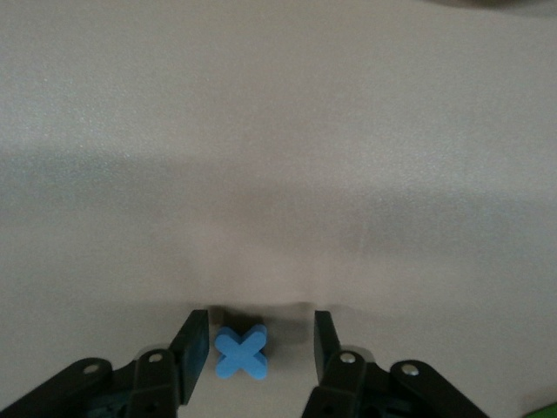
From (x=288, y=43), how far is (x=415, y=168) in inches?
3.17

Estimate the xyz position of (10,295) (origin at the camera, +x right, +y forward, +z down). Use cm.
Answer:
(-12.4, 15.4, 3.8)

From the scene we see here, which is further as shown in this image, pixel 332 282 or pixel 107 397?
pixel 332 282

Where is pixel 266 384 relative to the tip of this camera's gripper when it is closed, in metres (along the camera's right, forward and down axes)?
(0.003, 0.001, 0.022)

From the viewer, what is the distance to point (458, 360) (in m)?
0.169

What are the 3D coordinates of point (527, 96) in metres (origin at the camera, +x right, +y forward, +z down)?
(0.115, 0.156, -0.054)

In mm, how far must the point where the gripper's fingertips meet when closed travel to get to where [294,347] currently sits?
17

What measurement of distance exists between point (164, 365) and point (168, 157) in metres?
0.086

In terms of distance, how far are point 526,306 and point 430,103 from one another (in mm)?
112

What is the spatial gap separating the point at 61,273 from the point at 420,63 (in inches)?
7.48

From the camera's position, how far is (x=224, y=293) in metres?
0.159

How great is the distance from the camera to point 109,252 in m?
0.154

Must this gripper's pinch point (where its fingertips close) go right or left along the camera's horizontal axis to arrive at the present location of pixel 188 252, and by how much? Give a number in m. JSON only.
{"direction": "left", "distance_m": 0.033}

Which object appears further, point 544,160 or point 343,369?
point 544,160

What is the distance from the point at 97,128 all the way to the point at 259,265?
95 millimetres

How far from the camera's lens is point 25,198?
14.9 cm

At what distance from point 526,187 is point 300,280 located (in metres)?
0.118

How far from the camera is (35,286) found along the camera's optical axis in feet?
0.505

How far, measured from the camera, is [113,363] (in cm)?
16.0

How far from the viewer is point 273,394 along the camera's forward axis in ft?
0.544

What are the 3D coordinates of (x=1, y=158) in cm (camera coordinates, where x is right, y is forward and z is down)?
(-12.3, 14.7, -2.4)

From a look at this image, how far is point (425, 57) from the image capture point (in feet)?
0.497

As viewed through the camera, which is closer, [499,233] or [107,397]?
[107,397]

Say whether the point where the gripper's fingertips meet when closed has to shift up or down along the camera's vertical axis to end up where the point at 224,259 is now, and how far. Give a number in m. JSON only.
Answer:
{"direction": "up", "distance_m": 0.040}

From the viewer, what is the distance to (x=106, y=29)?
0.143 m
